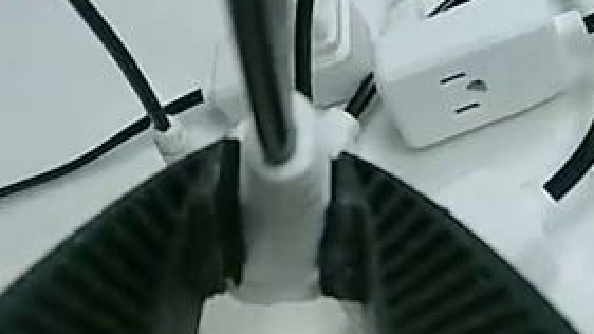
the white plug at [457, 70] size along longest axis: 58mm
